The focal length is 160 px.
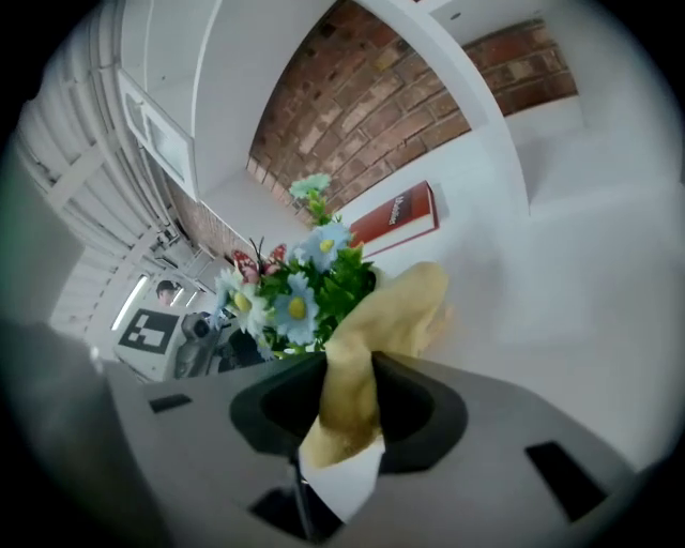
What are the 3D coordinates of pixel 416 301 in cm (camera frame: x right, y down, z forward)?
(5.3, 2.2, 11.9)

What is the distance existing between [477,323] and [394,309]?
0.092 metres

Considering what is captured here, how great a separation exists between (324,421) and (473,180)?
1.432 feet

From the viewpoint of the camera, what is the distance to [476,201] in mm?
219

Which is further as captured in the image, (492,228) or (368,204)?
(368,204)

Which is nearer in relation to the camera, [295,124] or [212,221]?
[295,124]

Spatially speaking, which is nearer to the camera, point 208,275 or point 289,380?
point 289,380

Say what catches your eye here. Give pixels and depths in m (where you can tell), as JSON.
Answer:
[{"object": "yellow cloth", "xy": [380, 320], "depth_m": 0.110}, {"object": "flowers", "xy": [300, 288]}]

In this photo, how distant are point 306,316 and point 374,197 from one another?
1.497ft

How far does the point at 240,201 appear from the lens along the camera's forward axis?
55.0cm

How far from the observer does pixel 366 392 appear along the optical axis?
0.303ft

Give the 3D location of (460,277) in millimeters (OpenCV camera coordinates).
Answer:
(134, 6, 169)

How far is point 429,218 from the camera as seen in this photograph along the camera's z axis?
0.242 metres

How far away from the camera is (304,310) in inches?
4.72

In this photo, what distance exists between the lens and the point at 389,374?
0.268 feet

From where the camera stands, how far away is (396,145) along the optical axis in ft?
1.248

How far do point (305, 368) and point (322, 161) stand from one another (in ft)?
2.064

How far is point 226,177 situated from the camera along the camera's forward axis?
0.506 meters
